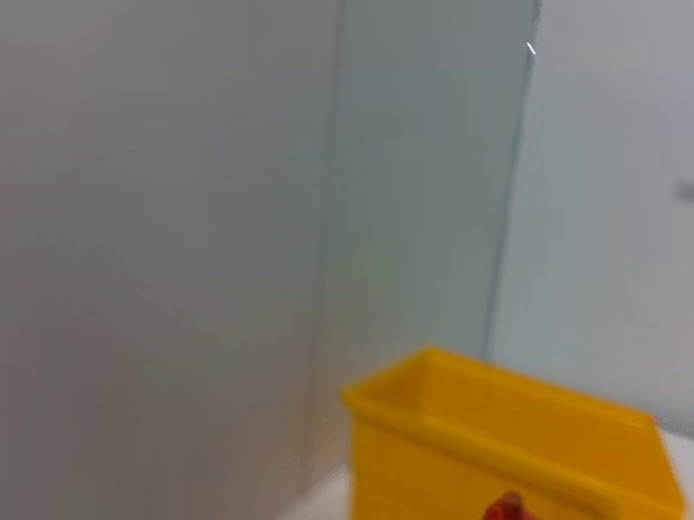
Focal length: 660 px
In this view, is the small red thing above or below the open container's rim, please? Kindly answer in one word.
Below
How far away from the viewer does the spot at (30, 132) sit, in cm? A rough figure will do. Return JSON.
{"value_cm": 29}
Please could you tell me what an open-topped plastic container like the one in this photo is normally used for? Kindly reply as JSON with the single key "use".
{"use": "holding or storing items"}
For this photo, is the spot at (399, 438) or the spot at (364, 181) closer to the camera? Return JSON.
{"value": "spot at (399, 438)"}
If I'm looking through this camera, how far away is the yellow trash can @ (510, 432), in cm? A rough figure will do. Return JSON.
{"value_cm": 54}
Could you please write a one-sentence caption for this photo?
A yellow plastic bin sits in front of plain grey panels, with a small red object at the bottom edge of the view.
